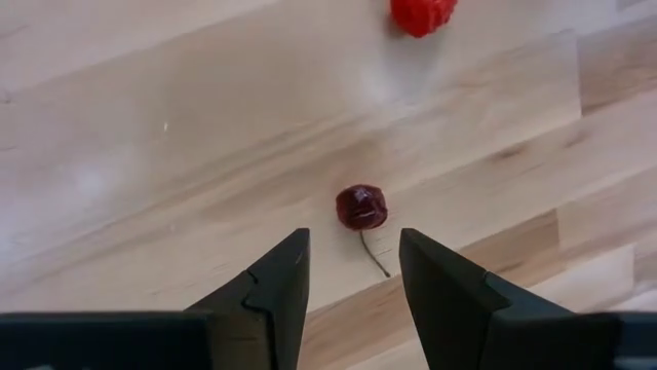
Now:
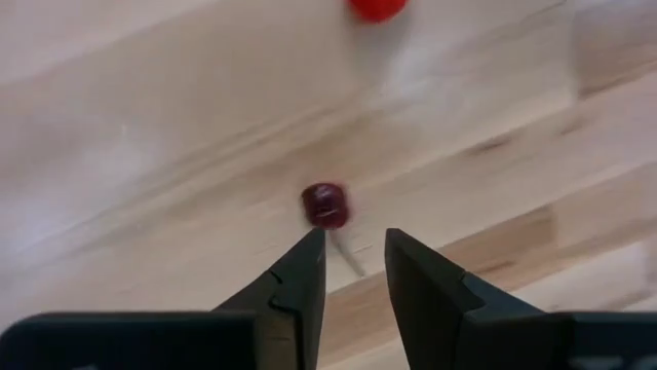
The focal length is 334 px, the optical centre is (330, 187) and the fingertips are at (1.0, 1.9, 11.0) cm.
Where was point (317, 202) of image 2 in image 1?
[357, 203]
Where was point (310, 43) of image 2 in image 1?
[351, 53]
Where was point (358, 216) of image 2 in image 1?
[389, 218]
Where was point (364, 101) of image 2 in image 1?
[398, 108]
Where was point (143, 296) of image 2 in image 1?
[170, 299]
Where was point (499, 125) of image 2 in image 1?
[515, 136]
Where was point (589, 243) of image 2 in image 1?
[587, 245]
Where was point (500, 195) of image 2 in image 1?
[513, 200]
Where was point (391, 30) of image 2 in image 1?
[427, 44]
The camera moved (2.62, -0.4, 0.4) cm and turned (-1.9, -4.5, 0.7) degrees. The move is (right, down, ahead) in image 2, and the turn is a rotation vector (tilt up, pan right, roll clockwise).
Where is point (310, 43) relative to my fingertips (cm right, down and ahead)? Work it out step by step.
Match in image 1: (351, 53)
Lens distortion: small
Corrected for the turn = (351, 53) rotated by (1.9, 4.5, -0.7) degrees = (376, 38)
Disparity in x = 376 - 310 = 66 px
Pixels from centre = 376 - 330 = 46 px
Depth = (focal length * move right - pixels from centre * move ahead) / disparity = (334 * 2.62 - 46 * 0.4) / 66 = (875.08 - 18.4) / 66 = 856.68 / 66 = 13.0 cm
Right of the camera = (x - centre x) * depth / focal length = (310 - 330) * 13.0 / 334 = -0.8 cm
Down from the camera = (y - centre y) * depth / focal length = (43 - 187) * 13.0 / 334 = -5.6 cm
Offset = (right, down, depth) - fingertips = (-0.8, -5.6, 13.0) - (1.0, 1.9, 11.0) = (-1.8, -7.5, 2.0) cm
Between the fingers? no
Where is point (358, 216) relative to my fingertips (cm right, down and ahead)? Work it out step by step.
Match in image 1: (389, 218)
Lens distortion: small
Corrected for the turn = (389, 218) rotated by (1.9, 4.5, -0.7) degrees = (417, 206)
Disparity in x = 417 - 358 = 59 px
Pixels from centre = 417 - 330 = 87 px
Depth = (focal length * move right - pixels from centre * move ahead) / disparity = (334 * 2.62 - 87 * 0.4) / 59 = (875.08 - 34.8) / 59 = 840.28 / 59 = 14.2 cm
Right of the camera = (x - centre x) * depth / focal length = (358 - 330) * 14.2 / 334 = 1.2 cm
Down from the camera = (y - centre y) * depth / focal length = (216 - 187) * 14.2 / 334 = 1.2 cm
Offset = (right, down, depth) - fingertips = (1.2, 1.2, 14.2) - (1.0, 1.9, 11.0) = (0.2, -0.7, 3.2) cm
Between the fingers? no
